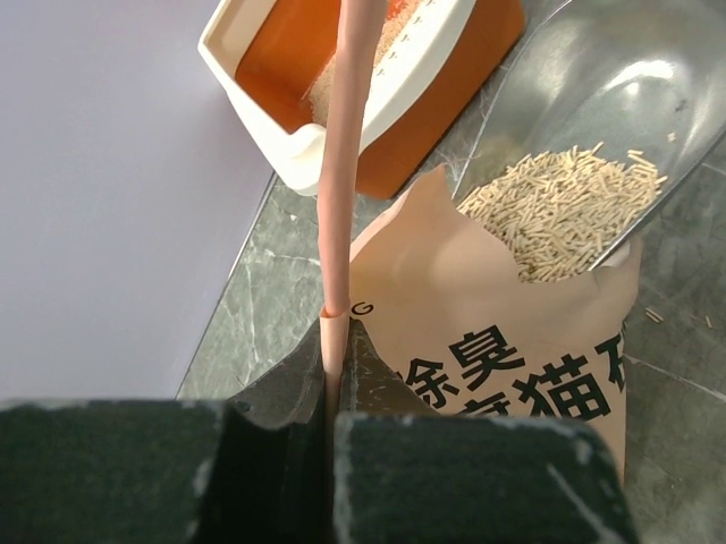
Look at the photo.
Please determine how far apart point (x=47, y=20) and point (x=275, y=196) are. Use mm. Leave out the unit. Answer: 326
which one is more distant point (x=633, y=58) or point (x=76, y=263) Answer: point (x=76, y=263)
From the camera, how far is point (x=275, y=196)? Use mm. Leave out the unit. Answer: 659
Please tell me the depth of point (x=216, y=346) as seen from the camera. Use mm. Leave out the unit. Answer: 643
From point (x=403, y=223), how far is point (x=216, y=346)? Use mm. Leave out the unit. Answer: 563
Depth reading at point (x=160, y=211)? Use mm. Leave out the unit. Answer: 630
